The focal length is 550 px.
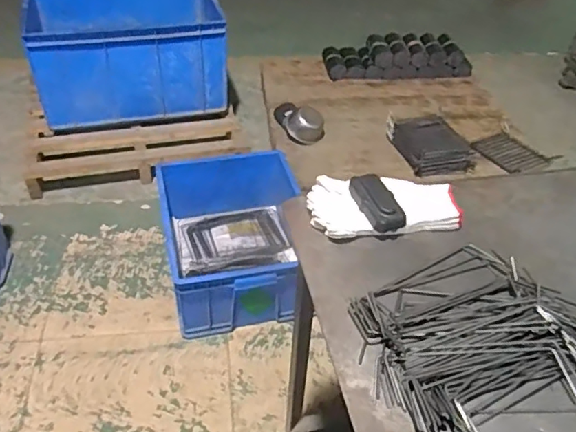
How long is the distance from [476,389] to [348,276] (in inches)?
8.28

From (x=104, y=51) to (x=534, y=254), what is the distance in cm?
162.5

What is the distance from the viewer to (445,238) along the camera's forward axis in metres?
0.793

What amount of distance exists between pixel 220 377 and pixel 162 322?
0.250 meters

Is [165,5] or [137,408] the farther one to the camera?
[165,5]

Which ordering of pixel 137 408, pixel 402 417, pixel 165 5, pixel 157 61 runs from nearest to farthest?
pixel 402 417 < pixel 137 408 < pixel 157 61 < pixel 165 5

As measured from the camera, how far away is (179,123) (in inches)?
84.14

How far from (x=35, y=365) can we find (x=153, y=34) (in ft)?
3.799

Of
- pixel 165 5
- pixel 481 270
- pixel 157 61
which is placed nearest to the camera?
pixel 481 270

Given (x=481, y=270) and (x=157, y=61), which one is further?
(x=157, y=61)

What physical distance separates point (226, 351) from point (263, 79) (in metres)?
1.397

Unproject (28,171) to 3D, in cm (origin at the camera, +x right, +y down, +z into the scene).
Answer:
(-91.9, -15.7, 195.0)

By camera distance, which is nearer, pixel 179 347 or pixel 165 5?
pixel 179 347

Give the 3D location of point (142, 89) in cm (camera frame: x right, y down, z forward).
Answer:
(-54.3, -47.0, 205.1)

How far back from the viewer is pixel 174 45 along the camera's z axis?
197.4 centimetres

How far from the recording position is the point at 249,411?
1340 millimetres

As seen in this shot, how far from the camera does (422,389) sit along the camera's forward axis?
0.583 meters

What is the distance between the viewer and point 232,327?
1532 millimetres

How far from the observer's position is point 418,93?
7.659 ft

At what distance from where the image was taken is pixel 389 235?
787 mm

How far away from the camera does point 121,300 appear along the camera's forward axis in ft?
5.250

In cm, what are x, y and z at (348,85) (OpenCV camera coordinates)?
(26.5, -56.9, 240.4)

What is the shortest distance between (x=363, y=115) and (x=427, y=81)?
1.473 feet
